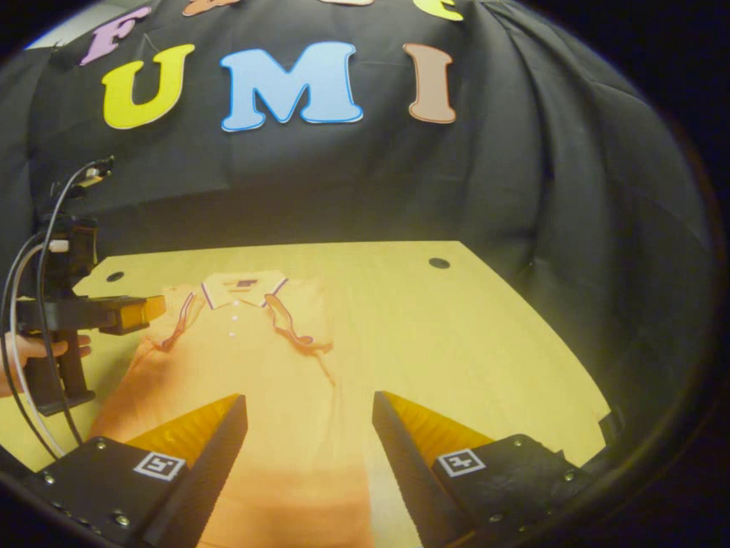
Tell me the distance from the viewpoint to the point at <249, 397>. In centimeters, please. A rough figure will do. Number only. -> 27
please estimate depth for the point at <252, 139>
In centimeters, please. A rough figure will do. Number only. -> 54
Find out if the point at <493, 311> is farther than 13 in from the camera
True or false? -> True
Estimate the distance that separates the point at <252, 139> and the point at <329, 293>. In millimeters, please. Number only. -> 464
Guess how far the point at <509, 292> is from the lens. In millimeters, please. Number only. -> 526
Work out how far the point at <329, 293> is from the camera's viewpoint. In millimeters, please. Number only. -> 487
